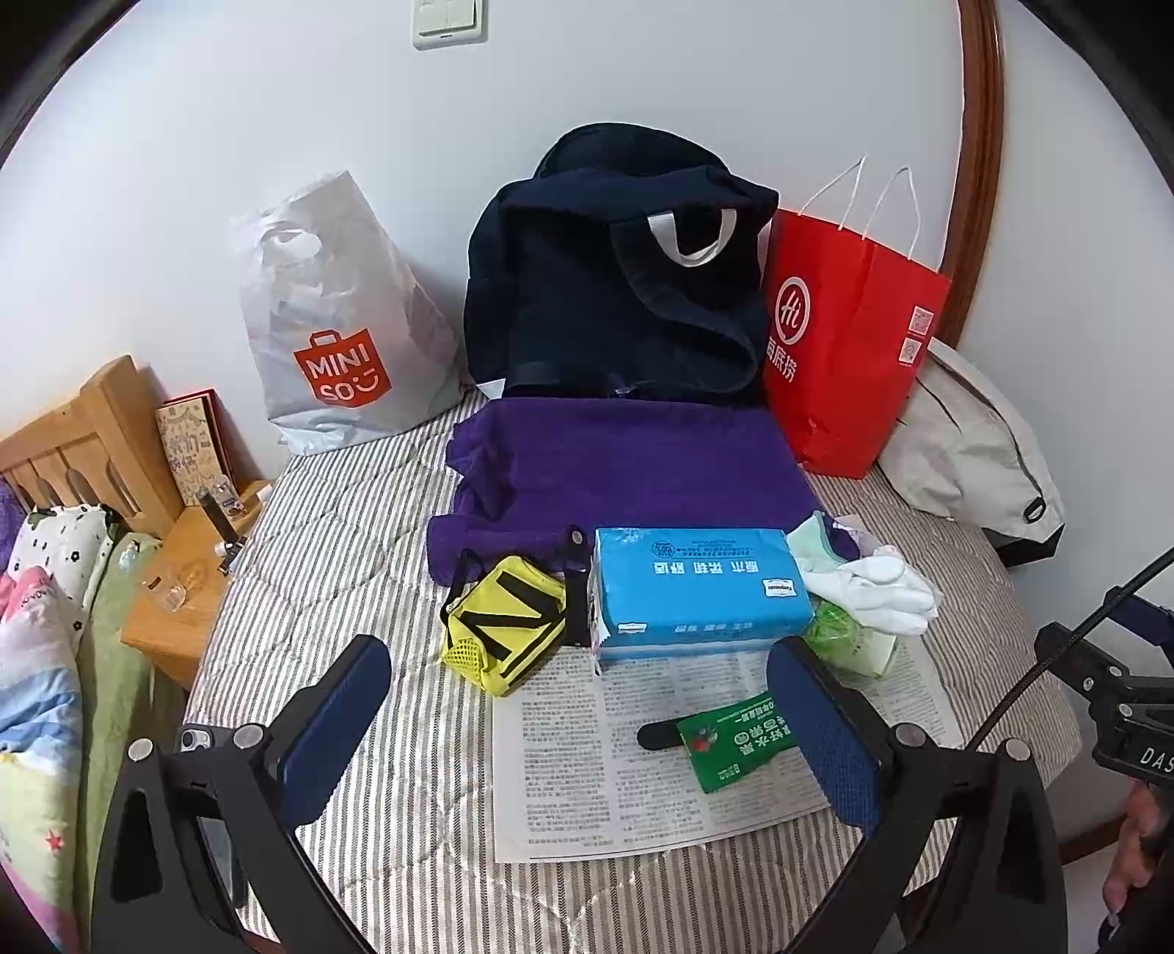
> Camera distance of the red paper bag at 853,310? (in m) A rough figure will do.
0.35 m
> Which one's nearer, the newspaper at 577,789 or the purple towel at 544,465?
The newspaper
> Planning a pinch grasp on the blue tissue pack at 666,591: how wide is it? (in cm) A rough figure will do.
9 cm
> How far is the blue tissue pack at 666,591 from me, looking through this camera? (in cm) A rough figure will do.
30 cm
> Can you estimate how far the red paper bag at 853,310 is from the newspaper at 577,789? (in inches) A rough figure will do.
19 in
